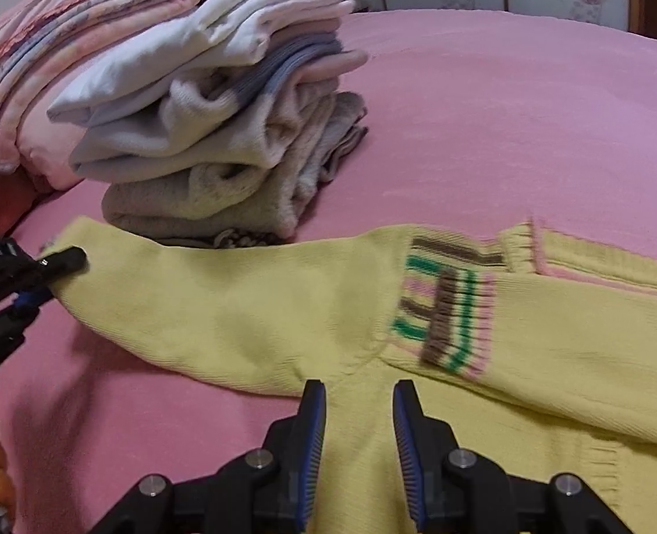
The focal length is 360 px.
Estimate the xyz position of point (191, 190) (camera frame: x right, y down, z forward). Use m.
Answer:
(-0.104, -0.059, 0.252)

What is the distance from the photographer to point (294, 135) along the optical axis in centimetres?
25.9

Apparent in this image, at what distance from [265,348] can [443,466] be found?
16.0cm

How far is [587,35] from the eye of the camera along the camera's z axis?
0.678m

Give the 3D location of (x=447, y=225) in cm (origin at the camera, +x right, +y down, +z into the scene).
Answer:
(9.0, -3.3, 25.9)

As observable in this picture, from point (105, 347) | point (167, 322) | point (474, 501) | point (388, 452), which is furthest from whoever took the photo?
point (105, 347)

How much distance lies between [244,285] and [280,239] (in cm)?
5.8

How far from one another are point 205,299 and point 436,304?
0.529 feet

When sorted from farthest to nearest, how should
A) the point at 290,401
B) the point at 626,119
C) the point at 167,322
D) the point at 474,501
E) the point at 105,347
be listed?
the point at 626,119, the point at 105,347, the point at 167,322, the point at 290,401, the point at 474,501

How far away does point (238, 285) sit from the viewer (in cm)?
25.7

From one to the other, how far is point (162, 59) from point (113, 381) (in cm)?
24.0

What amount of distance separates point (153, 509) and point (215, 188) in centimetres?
22.0

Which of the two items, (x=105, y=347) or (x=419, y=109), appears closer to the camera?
(x=105, y=347)

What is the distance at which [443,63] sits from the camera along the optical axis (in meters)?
0.543

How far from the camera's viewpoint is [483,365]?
0.166 m

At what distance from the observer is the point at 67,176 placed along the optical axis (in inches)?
23.87

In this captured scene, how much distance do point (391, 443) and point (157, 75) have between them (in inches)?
10.54

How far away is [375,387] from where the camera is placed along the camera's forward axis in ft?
0.597

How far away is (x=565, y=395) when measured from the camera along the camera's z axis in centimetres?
14.3

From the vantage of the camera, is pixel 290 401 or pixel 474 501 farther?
pixel 290 401

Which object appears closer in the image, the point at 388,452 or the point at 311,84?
the point at 388,452

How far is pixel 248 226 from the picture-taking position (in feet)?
0.926

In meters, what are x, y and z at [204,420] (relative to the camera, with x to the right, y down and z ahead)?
(-0.081, 0.096, 0.203)
